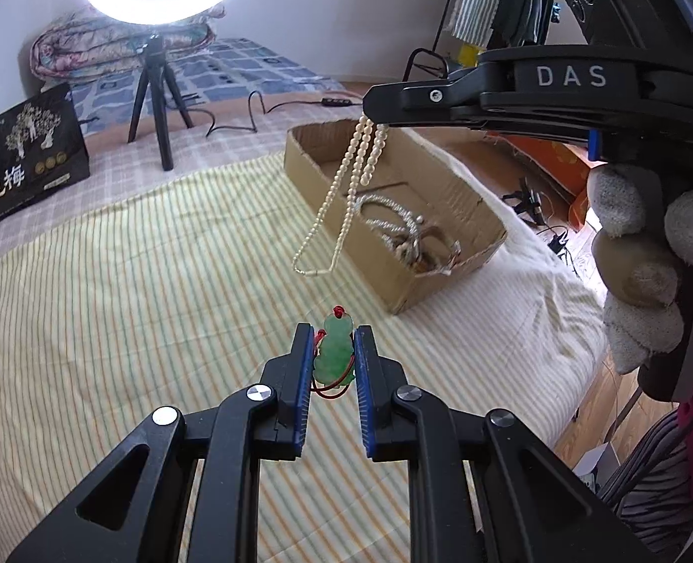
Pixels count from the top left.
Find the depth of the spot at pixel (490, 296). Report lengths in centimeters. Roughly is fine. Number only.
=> 33
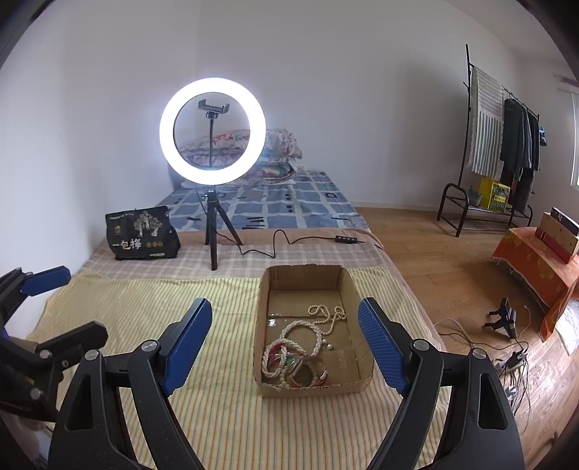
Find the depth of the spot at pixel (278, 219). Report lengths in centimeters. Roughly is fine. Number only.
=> 85
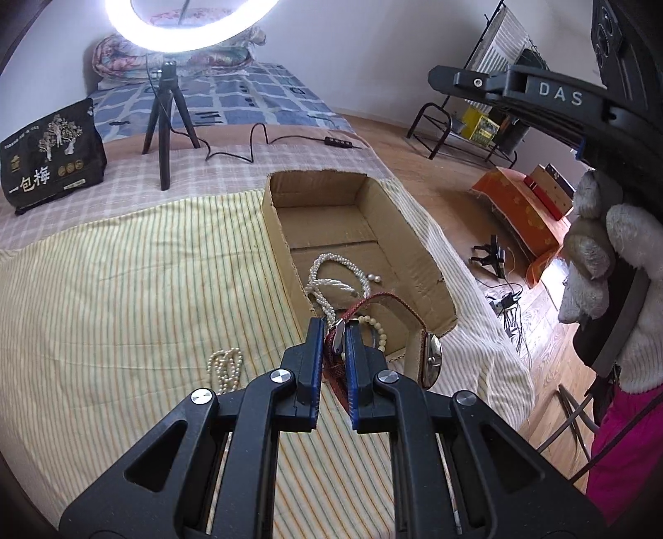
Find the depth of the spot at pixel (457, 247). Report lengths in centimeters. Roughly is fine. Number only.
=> 107
